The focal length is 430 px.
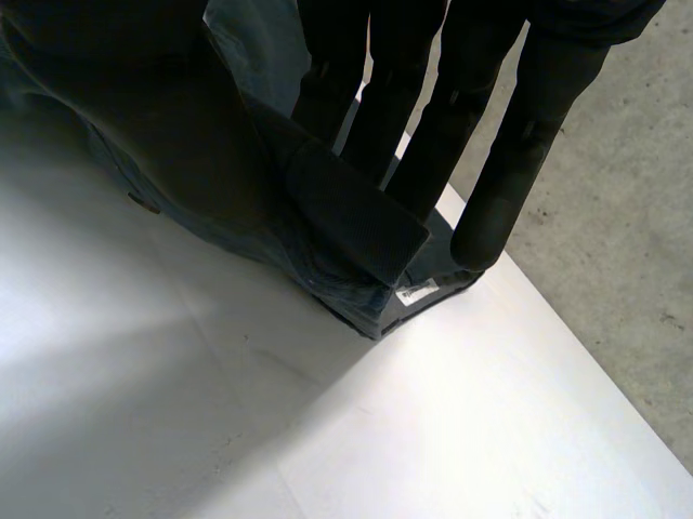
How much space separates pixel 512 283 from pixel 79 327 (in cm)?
51.5

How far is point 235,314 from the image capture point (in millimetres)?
232

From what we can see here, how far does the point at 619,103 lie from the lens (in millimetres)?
545

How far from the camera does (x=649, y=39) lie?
51.9 centimetres

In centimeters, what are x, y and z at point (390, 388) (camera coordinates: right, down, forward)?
(3.0, 8.5, 27.2)

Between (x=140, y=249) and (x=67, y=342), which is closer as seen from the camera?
(x=67, y=342)

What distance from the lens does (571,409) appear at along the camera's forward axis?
430mm

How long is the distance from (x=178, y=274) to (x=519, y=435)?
28.3 centimetres

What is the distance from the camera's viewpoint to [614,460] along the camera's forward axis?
419 millimetres

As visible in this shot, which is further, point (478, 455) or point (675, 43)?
point (675, 43)

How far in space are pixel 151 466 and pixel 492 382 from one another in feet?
0.93

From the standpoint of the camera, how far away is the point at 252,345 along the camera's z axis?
225 millimetres

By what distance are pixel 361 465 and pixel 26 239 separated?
0.625 feet

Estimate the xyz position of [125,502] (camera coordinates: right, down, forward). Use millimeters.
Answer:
(-75, 85, 145)

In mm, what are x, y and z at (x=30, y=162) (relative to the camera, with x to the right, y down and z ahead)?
(-157, -47, 213)

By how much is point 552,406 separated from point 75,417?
40.0 centimetres

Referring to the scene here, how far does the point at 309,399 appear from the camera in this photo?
226 mm

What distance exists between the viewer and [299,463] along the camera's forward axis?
0.648ft

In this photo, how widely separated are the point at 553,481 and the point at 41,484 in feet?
1.10

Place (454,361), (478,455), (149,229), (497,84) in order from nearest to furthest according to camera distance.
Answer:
(149,229)
(478,455)
(454,361)
(497,84)

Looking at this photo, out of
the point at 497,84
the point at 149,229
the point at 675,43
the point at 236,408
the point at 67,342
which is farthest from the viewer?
the point at 497,84

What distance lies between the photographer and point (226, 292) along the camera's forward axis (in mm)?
239

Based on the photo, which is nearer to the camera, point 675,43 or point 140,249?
point 140,249
